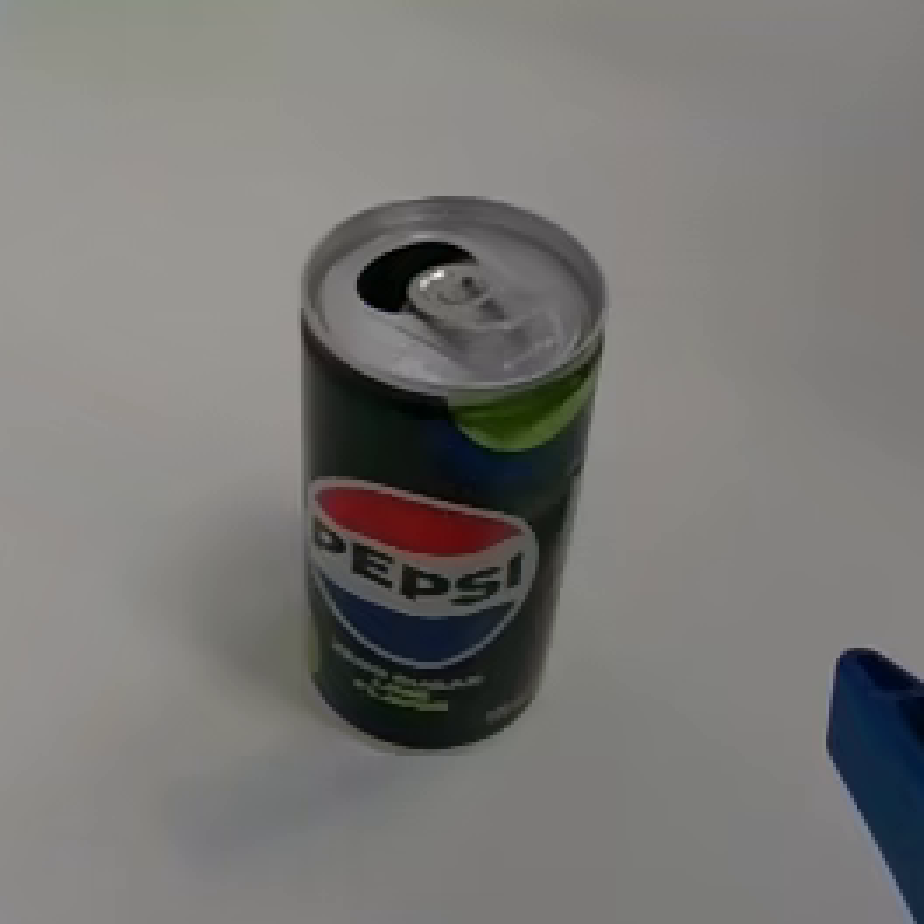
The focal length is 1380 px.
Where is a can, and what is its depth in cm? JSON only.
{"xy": [449, 390], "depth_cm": 21.8}
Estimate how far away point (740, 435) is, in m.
0.350
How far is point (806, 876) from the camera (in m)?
0.260
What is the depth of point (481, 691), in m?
0.269
